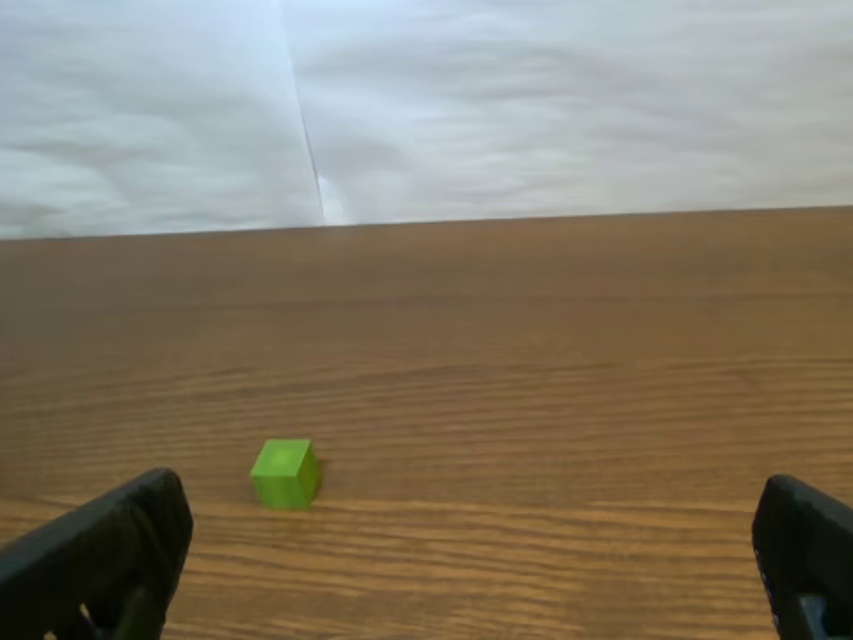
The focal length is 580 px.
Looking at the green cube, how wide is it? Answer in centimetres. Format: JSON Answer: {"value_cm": 3.7}
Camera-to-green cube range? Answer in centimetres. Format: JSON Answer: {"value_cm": 30.8}
